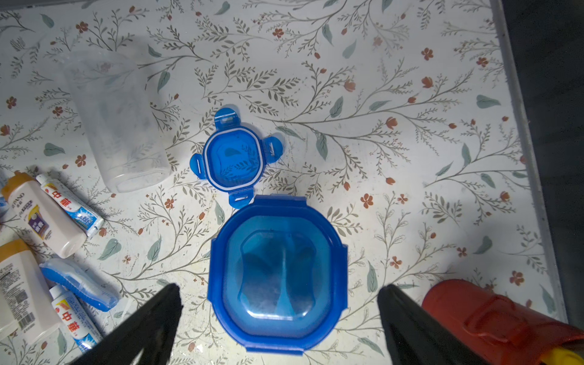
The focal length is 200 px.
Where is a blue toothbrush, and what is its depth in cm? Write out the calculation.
Location: (78, 284)
Endpoints: (45, 261), (116, 304)
Size in the image = √((116 - 45)² + (304 - 261)²) = 83 px
Real size ≈ 10.7 cm
Depth = focal length · real size / size in the image = 200 · 10.7 / 83 = 25.8 cm
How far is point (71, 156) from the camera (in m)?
0.29
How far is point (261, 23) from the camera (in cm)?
31.2
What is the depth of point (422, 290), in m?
0.26
